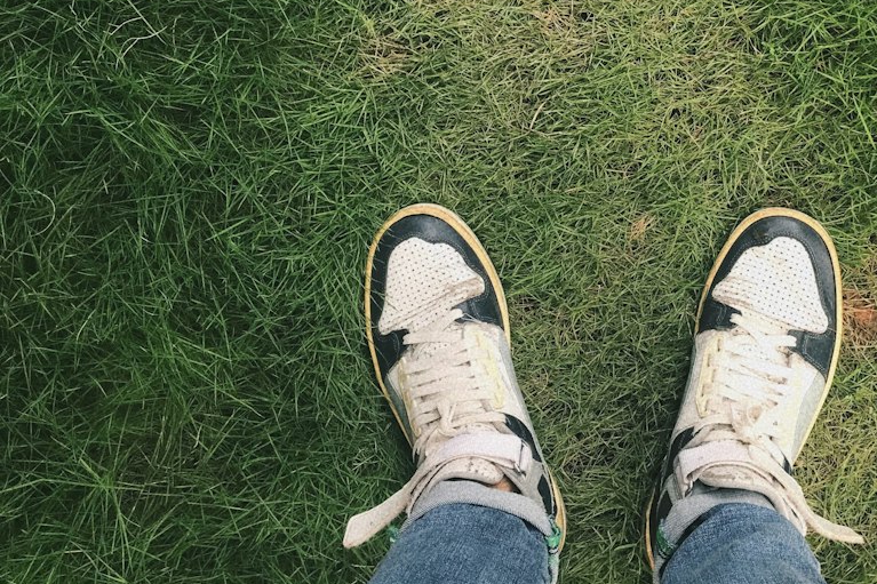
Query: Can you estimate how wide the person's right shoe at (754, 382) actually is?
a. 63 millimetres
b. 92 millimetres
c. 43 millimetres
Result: b. 92 millimetres
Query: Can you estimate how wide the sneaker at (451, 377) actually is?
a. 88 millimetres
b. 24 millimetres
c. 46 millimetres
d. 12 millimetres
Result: a. 88 millimetres
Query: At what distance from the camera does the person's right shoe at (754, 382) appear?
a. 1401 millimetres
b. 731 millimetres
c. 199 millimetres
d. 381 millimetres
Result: b. 731 millimetres
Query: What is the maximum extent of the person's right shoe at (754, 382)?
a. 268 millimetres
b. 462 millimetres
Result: a. 268 millimetres
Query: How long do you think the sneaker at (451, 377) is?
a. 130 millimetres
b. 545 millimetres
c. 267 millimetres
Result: c. 267 millimetres
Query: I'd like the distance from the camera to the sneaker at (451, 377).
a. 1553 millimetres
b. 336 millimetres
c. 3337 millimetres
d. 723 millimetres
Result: d. 723 millimetres
